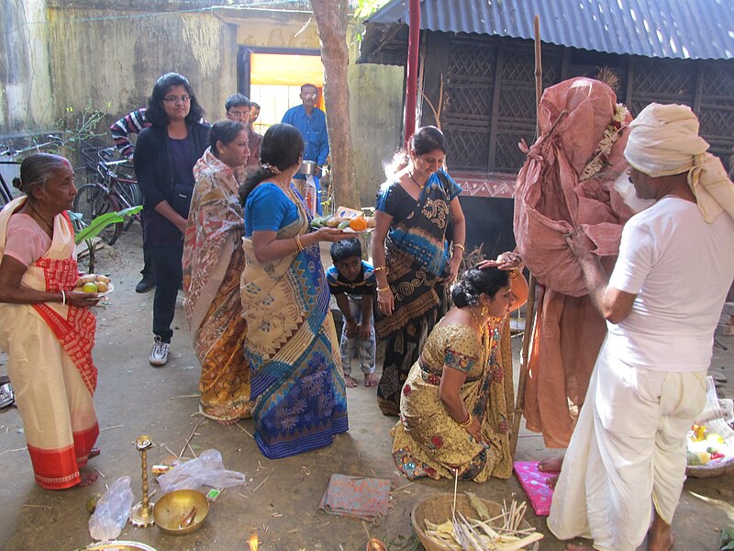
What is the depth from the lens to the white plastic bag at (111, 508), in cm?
276.4
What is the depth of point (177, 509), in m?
2.764
